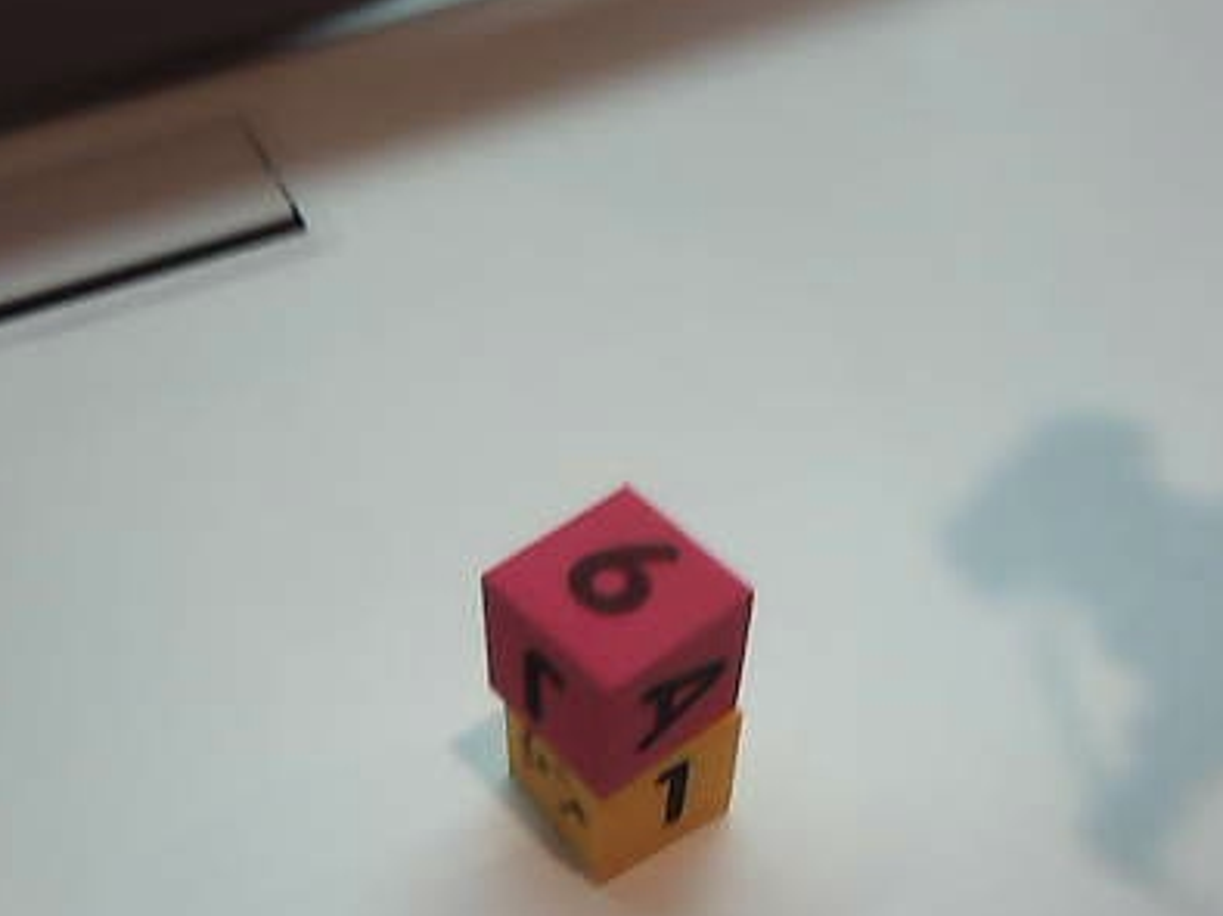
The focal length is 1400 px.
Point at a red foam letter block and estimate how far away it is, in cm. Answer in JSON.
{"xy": [616, 616], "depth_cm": 35.7}
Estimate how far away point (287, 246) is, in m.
0.626
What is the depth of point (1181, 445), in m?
0.522
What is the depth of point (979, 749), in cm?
44.6
